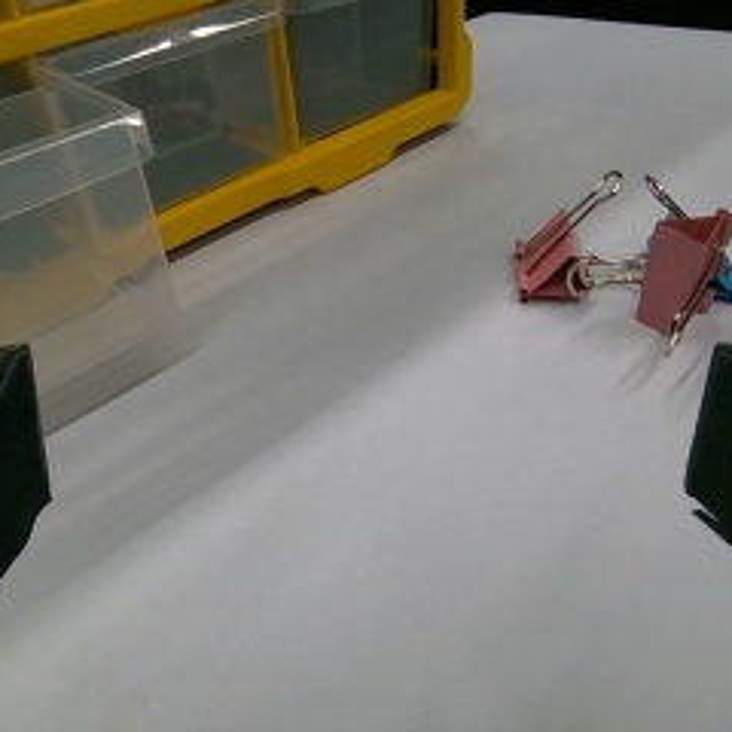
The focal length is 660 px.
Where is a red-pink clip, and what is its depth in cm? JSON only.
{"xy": [690, 239], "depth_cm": 23.3}
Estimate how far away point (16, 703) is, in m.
0.165
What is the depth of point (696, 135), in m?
0.383
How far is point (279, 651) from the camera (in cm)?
16.8
